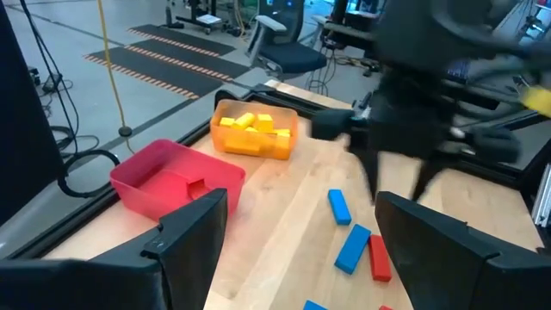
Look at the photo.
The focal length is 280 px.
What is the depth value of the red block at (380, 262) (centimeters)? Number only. 43.0
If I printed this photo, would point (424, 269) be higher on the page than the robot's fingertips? no
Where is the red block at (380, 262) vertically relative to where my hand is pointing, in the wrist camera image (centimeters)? 24.3 down
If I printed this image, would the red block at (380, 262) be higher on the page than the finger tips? no
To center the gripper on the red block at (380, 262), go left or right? right
